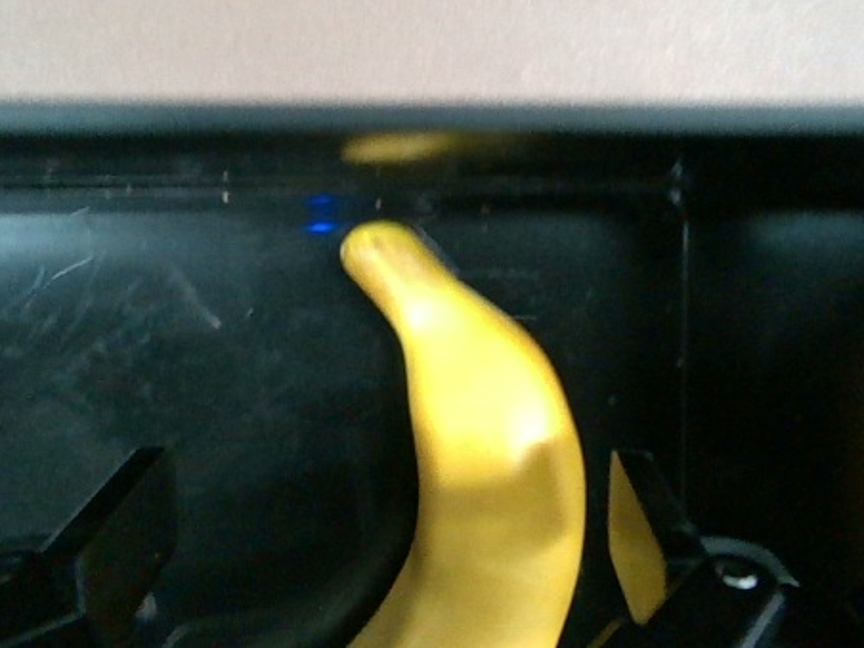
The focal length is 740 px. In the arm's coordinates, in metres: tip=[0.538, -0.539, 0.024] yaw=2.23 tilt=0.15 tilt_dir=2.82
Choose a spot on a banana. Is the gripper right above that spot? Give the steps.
Banana: at (482, 589)
Where the gripper would land: (386, 456)
Gap right in the image ≈ 0.019 m
Gap up in the image ≈ -0.021 m
Image right, in the arm's axes = (cos(yaw), sin(yaw)) = (cos(2.23), sin(2.23)) = (-0.612, 0.790)
Image up, in the arm's axes = (-sin(yaw), cos(yaw)) = (-0.790, -0.612)
Move = gap right × image right + gap up × image up = 0.019 × (-0.612, 0.790) + (-0.021) × (-0.790, -0.612) = (0.005, 0.028) m
Target = tip + move = (0.538, -0.539) + (0.005, 0.028) = (0.543, -0.511) m
Distance to move = √(0.005² + 0.028²) = 0.028 m
Lined up (within 0.02 m)? 0.028 ≥ 0.02, so no
